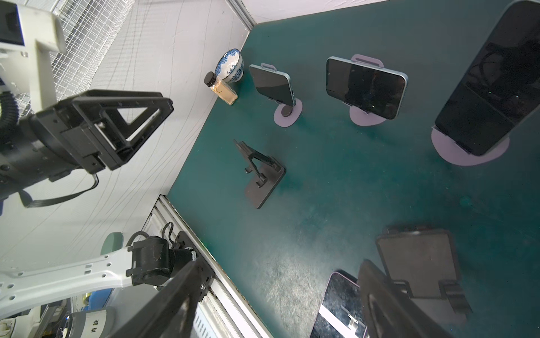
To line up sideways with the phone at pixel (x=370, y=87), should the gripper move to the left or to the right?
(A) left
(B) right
B

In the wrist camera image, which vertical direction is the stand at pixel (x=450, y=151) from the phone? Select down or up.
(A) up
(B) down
B

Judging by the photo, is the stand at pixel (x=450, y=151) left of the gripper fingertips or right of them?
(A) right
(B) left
A

